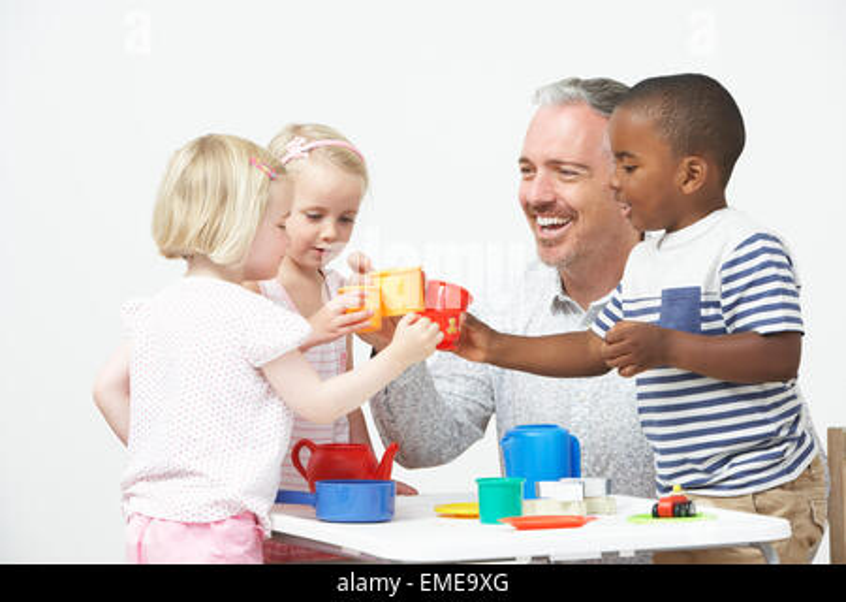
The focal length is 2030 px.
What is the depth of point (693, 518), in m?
1.956
